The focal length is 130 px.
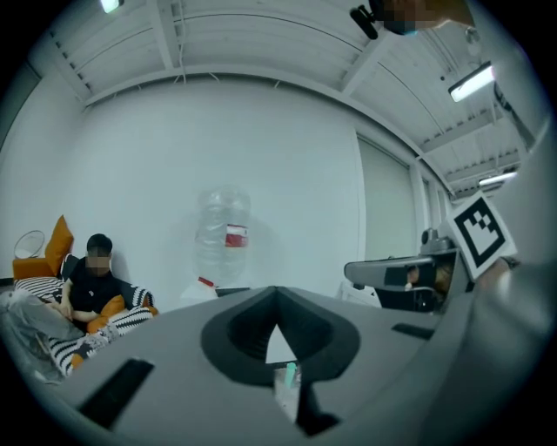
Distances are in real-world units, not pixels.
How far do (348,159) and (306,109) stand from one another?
2.213 ft

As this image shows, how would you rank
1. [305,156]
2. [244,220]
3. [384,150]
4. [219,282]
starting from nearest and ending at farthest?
[219,282], [244,220], [305,156], [384,150]

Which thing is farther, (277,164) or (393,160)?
(393,160)

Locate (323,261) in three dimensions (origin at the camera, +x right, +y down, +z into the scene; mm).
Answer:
(333, 287, 914)

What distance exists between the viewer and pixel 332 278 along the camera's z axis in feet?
3.004

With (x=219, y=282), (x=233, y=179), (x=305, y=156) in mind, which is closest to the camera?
(x=219, y=282)

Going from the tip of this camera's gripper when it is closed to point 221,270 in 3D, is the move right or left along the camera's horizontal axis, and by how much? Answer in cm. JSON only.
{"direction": "left", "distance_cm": 25.1}

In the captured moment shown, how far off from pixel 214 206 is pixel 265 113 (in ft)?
3.328

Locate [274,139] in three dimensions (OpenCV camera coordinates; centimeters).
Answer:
(-2.6, -66.5, 95.0)

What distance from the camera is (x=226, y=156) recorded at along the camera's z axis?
857mm

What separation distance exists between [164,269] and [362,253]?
1517 mm

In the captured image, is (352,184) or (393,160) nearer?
(352,184)

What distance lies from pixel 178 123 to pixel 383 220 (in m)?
2.336

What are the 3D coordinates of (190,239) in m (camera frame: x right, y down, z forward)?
(-0.561, 0.111, 0.746)

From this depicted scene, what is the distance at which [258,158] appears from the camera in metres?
0.903

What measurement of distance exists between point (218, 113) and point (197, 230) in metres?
1.043

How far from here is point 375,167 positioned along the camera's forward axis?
142.3 centimetres

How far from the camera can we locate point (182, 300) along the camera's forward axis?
42.6cm

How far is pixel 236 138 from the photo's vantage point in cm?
88.8

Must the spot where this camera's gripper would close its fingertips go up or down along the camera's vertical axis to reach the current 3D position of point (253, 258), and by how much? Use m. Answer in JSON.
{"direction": "down", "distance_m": 0.175}

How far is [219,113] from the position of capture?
2.898 ft

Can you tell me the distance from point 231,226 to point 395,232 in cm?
194.3

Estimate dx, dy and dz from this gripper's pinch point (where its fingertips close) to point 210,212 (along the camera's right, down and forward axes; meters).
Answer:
(-0.304, -0.096, 0.426)

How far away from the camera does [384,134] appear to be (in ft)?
4.520

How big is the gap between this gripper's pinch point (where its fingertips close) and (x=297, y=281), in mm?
836

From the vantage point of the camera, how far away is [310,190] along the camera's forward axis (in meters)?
0.956

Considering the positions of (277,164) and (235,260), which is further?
(277,164)
